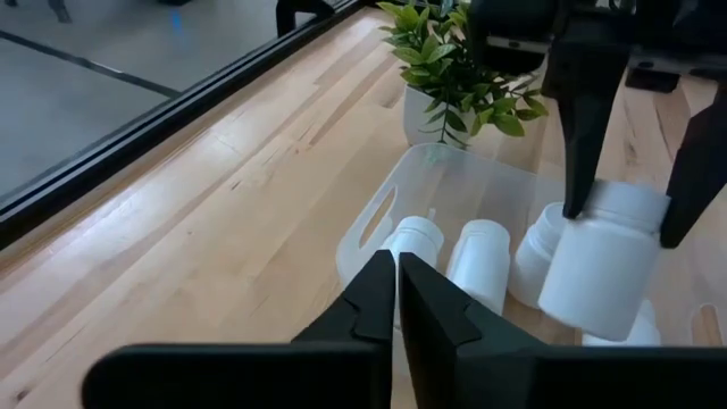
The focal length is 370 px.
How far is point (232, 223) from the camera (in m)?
0.312
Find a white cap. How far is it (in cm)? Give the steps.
Position in the image: (637, 203)
Edge pixels: (622, 216), (633, 186)
Span in the image = √((633 - 622)² + (216 - 186)²) = 32 px
Physical span ≈ 1.4 cm
Depth = focal length × physical span / span in the image = 370 × 1.4 / 32 = 16.2 cm
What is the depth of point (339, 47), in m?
0.564
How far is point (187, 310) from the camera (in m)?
0.255
